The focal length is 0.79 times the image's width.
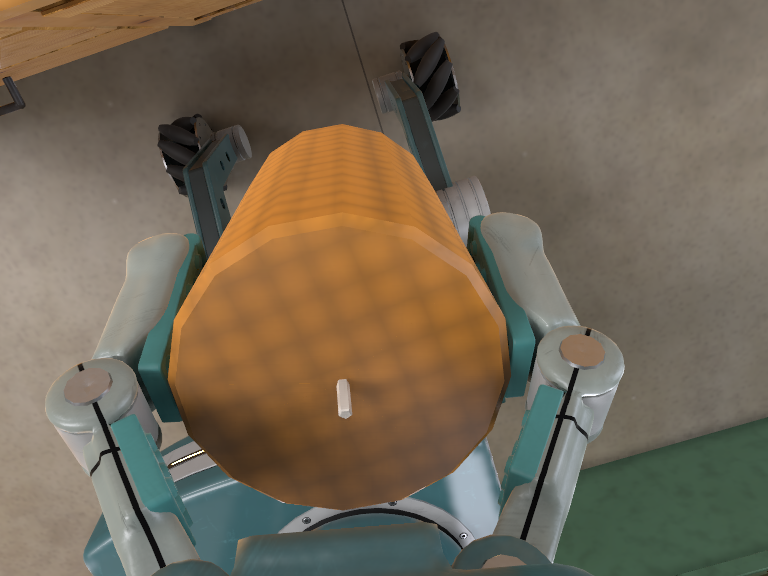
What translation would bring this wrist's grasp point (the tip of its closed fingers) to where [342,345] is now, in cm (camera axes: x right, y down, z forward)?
(0.2, 1.1, -2.7)

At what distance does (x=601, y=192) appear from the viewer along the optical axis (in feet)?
3.978

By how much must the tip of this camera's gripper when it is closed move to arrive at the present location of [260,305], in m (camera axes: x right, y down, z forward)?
(-0.009, 0.005, -0.031)

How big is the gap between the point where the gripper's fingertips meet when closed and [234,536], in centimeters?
35.8

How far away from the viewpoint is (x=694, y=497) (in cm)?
131.9

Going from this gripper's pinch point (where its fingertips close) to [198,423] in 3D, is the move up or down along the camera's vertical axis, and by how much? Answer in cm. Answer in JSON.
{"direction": "down", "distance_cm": 2.4}

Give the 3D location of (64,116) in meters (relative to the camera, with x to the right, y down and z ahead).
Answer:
(-0.571, -0.307, 1.094)

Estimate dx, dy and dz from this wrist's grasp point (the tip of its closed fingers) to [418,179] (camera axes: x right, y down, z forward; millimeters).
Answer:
(16, -21, 12)

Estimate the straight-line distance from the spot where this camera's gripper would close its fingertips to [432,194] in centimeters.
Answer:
2.6

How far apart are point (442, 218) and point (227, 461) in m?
0.055

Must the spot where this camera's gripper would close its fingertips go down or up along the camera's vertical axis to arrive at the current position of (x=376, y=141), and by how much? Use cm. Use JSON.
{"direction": "up", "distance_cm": 3.3}

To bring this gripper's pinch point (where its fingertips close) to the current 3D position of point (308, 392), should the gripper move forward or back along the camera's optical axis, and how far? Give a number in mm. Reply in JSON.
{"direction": "back", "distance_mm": 24}

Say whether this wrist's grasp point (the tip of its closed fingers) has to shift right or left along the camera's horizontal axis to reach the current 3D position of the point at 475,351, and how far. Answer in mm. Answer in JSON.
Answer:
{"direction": "right", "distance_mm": 23}

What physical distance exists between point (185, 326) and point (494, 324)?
0.046 m

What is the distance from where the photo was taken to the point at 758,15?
1100mm

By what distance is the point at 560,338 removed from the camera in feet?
0.311

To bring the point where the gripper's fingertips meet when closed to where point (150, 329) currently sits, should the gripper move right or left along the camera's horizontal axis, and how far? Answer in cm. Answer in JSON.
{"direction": "left", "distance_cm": 2.9}

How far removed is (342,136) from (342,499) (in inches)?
3.21

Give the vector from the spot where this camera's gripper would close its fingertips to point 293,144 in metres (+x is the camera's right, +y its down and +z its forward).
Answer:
(-0.013, -0.032, 0.029)

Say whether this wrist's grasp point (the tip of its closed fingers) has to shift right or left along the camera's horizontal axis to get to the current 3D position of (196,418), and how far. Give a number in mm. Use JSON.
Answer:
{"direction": "left", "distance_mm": 21}
